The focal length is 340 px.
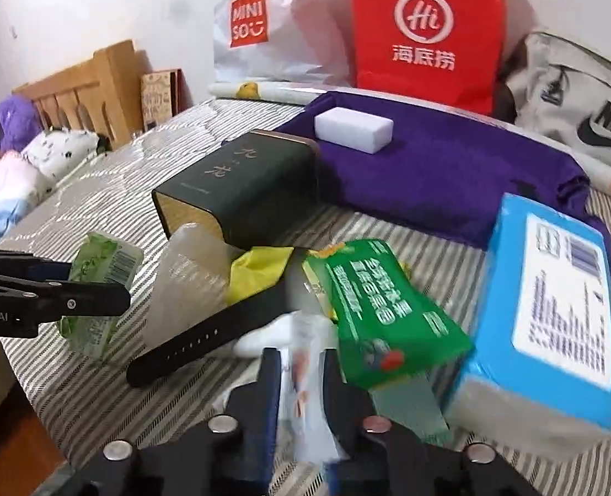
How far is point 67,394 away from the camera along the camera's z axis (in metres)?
0.18

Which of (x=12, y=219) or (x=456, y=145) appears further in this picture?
(x=12, y=219)

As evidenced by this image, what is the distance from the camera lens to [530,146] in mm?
341

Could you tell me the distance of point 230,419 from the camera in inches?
2.99

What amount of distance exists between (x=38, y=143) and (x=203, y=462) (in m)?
1.73

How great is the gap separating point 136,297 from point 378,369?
0.20m

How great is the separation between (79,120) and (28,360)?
4.277 ft

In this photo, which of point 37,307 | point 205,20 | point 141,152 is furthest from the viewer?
point 205,20

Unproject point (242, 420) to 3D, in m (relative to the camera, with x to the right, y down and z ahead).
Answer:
(-0.016, 0.045, 0.080)

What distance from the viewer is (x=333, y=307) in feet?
0.57

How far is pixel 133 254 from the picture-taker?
0.621ft

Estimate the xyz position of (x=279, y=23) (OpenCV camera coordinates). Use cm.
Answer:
(-3.8, -34.9, 44.2)

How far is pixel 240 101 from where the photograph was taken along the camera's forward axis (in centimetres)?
55.7

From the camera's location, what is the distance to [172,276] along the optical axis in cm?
20.8

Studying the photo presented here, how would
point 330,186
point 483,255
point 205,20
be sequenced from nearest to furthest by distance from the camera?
point 483,255 → point 330,186 → point 205,20

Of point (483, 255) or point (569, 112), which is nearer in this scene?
point (483, 255)

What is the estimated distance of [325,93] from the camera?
442 millimetres

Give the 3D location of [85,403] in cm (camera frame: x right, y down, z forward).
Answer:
(-14.6, 10.0, 17.2)

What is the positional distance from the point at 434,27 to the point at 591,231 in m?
0.37

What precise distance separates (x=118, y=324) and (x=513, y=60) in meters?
0.62

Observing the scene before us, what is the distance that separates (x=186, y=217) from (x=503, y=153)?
1.193 ft

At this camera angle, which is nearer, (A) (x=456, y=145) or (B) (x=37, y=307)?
(B) (x=37, y=307)

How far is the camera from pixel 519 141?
348mm
